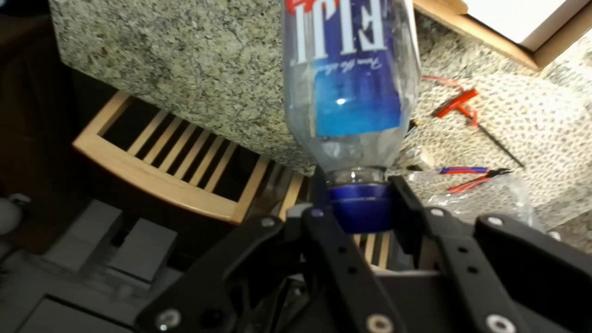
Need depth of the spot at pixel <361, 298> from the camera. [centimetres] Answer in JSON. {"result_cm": 7.7}
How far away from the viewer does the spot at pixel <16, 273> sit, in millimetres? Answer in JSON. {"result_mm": 2774}
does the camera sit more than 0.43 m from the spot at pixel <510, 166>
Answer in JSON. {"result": true}
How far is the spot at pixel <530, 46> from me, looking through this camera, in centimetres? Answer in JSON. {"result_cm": 43.3}
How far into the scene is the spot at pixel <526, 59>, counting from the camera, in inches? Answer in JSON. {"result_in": 16.6}
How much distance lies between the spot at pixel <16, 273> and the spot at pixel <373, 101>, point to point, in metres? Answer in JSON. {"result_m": 3.627}
